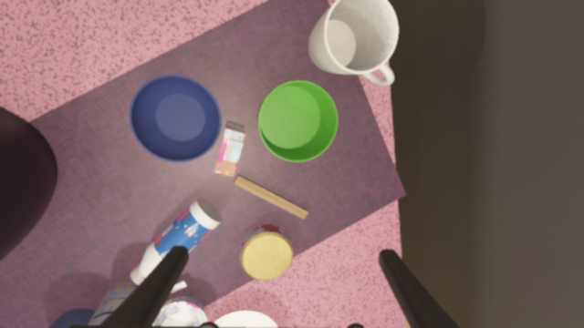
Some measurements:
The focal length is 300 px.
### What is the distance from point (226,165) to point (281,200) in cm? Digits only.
14.5

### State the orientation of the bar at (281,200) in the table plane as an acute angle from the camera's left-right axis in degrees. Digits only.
32

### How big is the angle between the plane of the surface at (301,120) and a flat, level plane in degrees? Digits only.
0

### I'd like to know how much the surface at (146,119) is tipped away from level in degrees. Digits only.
41

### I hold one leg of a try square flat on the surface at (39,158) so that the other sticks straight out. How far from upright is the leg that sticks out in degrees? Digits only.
79

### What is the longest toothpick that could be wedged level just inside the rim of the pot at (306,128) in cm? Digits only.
10.3

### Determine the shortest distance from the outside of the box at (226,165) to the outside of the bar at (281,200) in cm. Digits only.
2.4

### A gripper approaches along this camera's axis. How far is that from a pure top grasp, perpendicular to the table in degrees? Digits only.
17

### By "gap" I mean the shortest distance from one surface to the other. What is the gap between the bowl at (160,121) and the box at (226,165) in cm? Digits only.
0.5

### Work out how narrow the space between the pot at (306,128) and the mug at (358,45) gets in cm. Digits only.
2.7

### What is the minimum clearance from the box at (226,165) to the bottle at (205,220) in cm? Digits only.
6.7

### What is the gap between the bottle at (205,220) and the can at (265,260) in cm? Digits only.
5.1

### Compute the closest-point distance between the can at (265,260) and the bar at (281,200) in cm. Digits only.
3.2

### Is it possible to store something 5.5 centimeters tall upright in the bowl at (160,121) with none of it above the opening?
No

